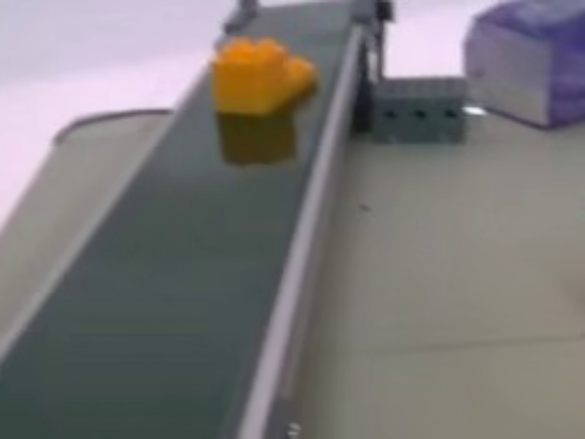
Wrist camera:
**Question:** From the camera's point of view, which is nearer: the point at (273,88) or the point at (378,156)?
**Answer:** The nearer one is the point at (273,88).

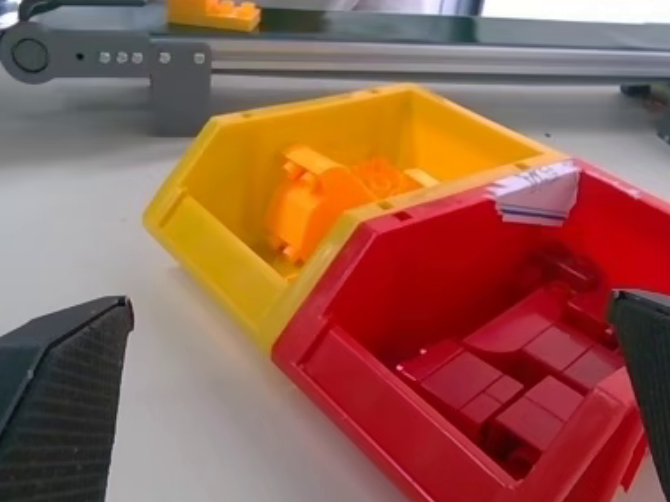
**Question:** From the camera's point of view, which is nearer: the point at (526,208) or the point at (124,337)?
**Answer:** The nearer one is the point at (124,337).

